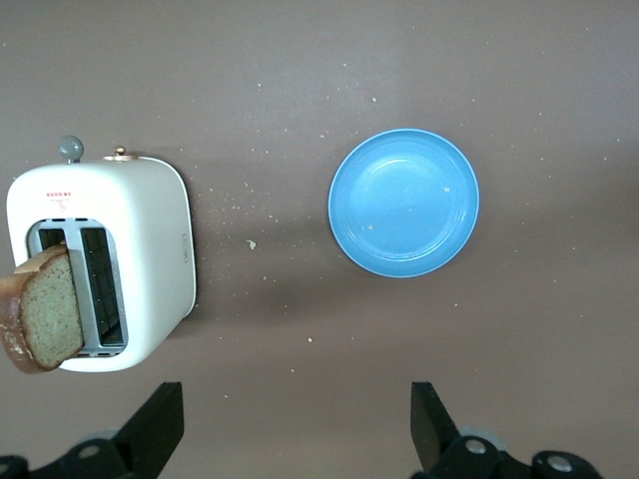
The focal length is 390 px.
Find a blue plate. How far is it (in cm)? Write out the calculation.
Position in the image: (404, 190)
Edge pixels: (328, 203), (478, 203)
Size in pixels = 478 − 328 = 150 px
Actual size ≈ 19.8 cm
Depth = focal length × actual size / size in pixels = 390 × 19.8 / 150 = 51.5 cm
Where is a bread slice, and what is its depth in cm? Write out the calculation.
Position in the image: (41, 328)
Edge pixels: (28, 261), (47, 370)
Size in pixels = √((47 − 28)² + (370 − 261)²) = 111 px
Actual size ≈ 10.2 cm
Depth = focal length × actual size / size in pixels = 390 × 10.2 / 111 = 35.8 cm
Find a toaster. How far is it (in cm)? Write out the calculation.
Position in the image: (118, 212)
Edge pixels: (92, 162), (115, 369)
Size in pixels = √((115 − 92)² + (369 − 162)²) = 208 px
Actual size ≈ 21.6 cm
Depth = focal length × actual size / size in pixels = 390 × 21.6 / 208 = 40.5 cm
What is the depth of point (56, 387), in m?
0.597
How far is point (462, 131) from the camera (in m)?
0.512
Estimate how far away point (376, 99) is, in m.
0.501
